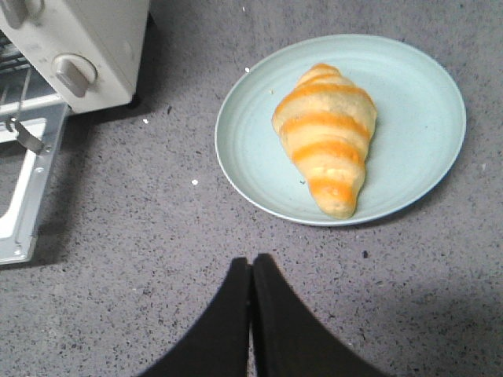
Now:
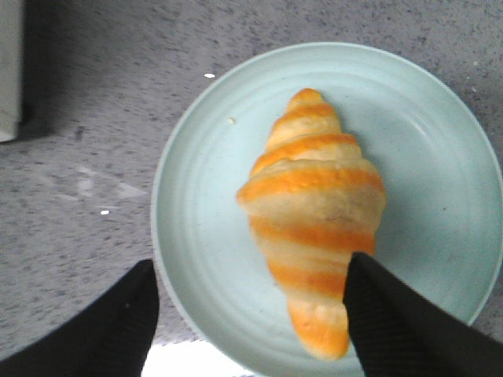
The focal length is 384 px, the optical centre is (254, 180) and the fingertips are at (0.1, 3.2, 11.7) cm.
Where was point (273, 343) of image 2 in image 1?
[301, 215]
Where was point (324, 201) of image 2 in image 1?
[328, 98]
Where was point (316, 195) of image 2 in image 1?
[322, 94]
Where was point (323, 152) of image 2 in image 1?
[328, 80]
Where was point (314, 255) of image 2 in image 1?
[323, 132]
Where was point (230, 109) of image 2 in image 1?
[270, 84]
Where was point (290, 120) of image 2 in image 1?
[308, 72]
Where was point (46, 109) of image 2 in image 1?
[149, 99]
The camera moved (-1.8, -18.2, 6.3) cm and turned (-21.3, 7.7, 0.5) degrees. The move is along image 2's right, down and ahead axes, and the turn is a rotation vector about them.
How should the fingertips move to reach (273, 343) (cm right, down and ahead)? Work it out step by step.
Match in image 1: (301, 215)
Lens distortion: small
Corrected for the turn = (301, 215) rotated by (21.3, -7.7, -0.5) degrees = (249, 69)
Shift in y = 69 − 343 = -274 px
Pixels from centre = 69 − 180 = -111 px
Depth = (focal length × move down − pixels from centre × move ahead) ÷ shift = (384 × (-18.2) − (-111) × 6.3) ÷ (-274) = (-6988.8 − (-699.3)) ÷ (-274) = -6289.5 ÷ (-274) = 23.0 cm
Right of the camera = (x − centre x) × depth ÷ focal length = (273 − 254) × 23.0 ÷ 384 = 1.1 cm
Down from the camera = (y − centre y) × depth ÷ focal length = (343 − 180) × 23.0 ÷ 384 = 9.8 cm
Offset = (right, down, depth) − fingertips = (1.1, 9.8, 23.0) − (0.1, 3.2, 11.7) = (1.0, 6.6, 11.3) cm
Is that point where the fingertips would close? no
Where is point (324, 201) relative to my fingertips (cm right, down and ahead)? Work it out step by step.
Match in image 1: (328, 98)
Lens distortion: small
Corrected for the turn = (328, 98) rotated by (21.3, -7.7, -0.5) degrees = (281, -70)
Shift in y = -70 − 201 = -271 px
Pixels from centre = -70 − 180 = -250 px
Depth = (focal length × move down − pixels from centre × move ahead) ÷ shift = (384 × (-18.2) − (-250) × 6.3) ÷ (-271) = (-6988.8 − (-1575)) ÷ (-271) = -5413.8 ÷ (-271) = 20.0 cm
Right of the camera = (x − centre x) × depth ÷ focal length = (324 − 254) × 20.0 ÷ 384 = 3.6 cm
Down from the camera = (y − centre y) × depth ÷ focal length = (201 − 180) × 20.0 ÷ 384 = 1.1 cm
Offset = (right, down, depth) − fingertips = (3.6, 1.1, 20.0) − (0.1, 3.2, 11.7) = (3.5, -2.1, 8.3) cm
Is that point where the fingertips would close? no
